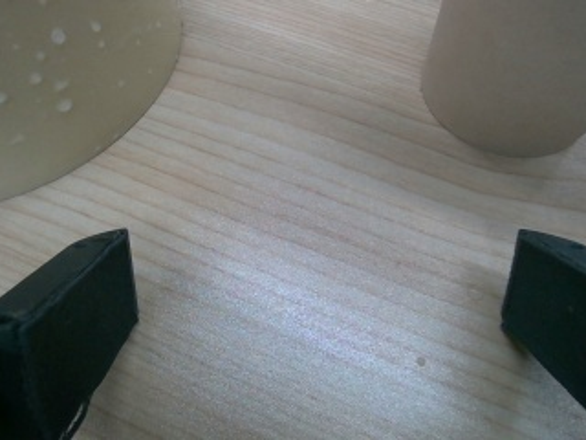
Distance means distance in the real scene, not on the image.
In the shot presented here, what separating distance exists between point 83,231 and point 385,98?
0.336 feet

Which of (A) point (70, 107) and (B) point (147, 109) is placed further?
(B) point (147, 109)

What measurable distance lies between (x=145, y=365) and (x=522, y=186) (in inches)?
4.56

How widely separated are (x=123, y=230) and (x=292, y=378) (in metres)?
0.052

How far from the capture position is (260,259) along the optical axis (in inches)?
4.25

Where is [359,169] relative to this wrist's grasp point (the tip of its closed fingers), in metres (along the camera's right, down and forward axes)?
(0.014, -0.022, 0.008)

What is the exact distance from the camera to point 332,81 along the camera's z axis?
5.35 inches

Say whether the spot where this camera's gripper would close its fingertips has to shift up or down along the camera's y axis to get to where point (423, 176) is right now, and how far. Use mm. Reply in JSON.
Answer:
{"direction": "up", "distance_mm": 19}

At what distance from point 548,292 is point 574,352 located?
0.011 meters

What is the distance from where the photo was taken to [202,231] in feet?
0.365

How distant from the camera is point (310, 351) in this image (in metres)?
0.098

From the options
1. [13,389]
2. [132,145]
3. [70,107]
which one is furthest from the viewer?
[132,145]

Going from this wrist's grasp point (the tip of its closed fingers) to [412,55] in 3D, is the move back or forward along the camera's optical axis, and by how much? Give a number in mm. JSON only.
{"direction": "forward", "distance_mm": 29}

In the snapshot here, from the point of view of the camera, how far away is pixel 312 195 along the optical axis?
0.117m

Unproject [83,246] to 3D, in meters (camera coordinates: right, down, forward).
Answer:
(-0.040, 0.005, 0.074)

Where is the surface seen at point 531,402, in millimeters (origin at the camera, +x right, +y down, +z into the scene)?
(56, 43, 94)

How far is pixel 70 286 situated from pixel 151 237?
4.8 cm

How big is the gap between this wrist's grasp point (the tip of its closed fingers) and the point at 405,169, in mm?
36

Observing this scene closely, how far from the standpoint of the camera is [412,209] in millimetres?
115

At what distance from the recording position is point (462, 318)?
10.2 cm

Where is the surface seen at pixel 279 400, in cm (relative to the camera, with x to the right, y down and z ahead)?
(-0.3, 4.2, 9.3)

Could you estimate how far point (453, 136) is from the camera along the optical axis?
0.414 feet

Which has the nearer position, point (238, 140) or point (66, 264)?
point (66, 264)

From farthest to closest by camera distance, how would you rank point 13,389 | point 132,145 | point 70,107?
point 132,145, point 70,107, point 13,389

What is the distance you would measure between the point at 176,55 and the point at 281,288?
0.090 m

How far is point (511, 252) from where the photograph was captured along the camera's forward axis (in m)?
0.110

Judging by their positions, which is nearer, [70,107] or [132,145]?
[70,107]
